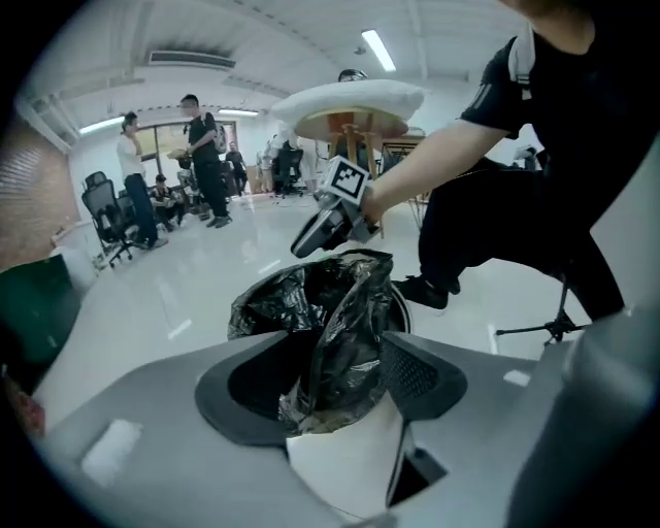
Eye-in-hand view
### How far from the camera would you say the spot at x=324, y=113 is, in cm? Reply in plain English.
The spot at x=324, y=113 is at a depth of 47.0 centimeters.

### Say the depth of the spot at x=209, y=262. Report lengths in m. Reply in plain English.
Measured from the camera, the spot at x=209, y=262 is 0.944 meters away.

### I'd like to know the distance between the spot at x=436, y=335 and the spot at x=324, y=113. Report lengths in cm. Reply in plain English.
distance from the spot at x=436, y=335 to the spot at x=324, y=113 is roughly 91.2 centimeters

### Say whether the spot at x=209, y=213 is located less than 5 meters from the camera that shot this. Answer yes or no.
Yes

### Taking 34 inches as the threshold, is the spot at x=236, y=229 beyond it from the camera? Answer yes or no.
Yes

